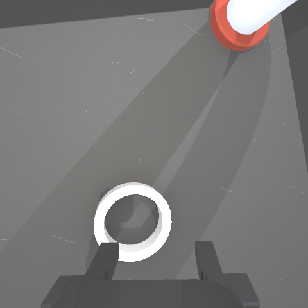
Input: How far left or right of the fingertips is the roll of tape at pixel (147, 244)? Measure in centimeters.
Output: left 2.1
